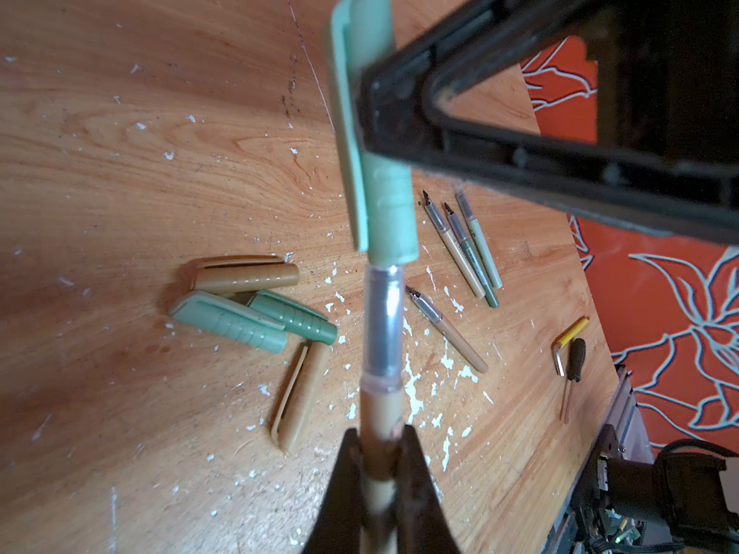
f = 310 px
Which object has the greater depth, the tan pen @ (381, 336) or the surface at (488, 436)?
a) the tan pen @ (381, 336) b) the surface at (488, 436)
b
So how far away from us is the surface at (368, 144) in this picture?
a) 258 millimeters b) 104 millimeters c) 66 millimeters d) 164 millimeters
c
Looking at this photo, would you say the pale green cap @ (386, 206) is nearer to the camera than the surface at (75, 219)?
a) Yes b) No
a
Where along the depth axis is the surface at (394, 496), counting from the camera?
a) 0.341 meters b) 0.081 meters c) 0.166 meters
b
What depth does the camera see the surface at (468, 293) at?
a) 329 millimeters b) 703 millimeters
a
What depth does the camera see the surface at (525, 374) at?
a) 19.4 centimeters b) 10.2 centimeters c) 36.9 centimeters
c
